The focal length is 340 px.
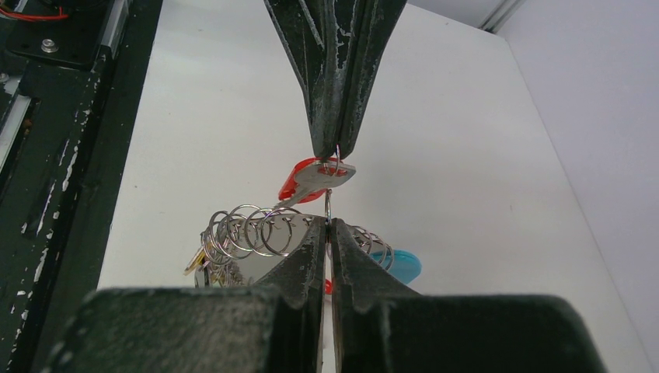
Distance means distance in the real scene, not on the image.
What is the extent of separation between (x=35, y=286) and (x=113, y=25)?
0.974 ft

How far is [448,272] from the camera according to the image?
1.367 feet

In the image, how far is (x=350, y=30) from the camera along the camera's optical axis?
0.104 m

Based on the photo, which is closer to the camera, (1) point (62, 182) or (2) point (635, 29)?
(1) point (62, 182)

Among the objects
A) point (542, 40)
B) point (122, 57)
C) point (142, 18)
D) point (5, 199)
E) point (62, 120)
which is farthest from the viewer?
point (542, 40)

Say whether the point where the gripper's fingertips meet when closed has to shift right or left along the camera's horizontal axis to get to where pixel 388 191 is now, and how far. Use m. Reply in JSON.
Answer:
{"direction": "right", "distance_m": 0.074}

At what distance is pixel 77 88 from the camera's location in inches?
13.40

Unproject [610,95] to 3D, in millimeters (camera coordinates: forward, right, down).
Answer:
(556, 467, -154)

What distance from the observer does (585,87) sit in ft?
1.949

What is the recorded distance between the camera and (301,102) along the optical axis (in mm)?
449

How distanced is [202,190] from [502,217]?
420 mm

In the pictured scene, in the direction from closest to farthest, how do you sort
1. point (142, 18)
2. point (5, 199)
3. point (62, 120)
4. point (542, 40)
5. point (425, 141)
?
point (5, 199) < point (62, 120) < point (142, 18) < point (425, 141) < point (542, 40)

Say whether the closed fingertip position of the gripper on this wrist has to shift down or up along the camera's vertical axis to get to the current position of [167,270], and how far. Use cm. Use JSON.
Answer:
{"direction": "down", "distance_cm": 5.8}

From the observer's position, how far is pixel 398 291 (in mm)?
76

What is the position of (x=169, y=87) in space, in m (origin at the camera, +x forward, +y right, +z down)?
(0.384, -0.189, -0.115)

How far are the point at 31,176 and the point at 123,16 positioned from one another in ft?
0.754

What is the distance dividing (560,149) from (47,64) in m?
0.778

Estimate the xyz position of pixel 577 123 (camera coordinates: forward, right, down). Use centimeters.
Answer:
(60.1, 44.4, -11.6)

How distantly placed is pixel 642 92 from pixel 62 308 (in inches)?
30.86

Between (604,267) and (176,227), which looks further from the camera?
(604,267)

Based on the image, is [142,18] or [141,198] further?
[142,18]

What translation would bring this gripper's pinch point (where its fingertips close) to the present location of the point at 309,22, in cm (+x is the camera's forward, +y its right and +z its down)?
(-3.6, -0.6, -7.3)

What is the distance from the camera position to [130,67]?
1.257 ft

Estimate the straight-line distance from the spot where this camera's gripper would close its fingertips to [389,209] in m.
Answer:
0.286

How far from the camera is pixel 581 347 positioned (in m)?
0.031

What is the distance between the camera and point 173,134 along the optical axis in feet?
1.183

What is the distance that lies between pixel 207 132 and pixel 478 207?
1.257ft
